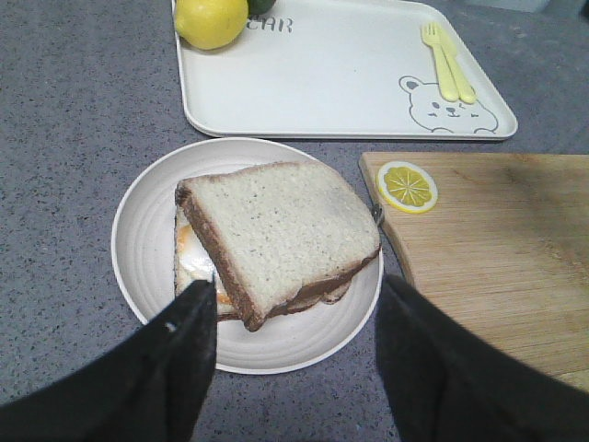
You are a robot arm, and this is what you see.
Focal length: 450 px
How wide does the sandwich @ 285,230 measure? [mm] Digits only.
Answer: 154
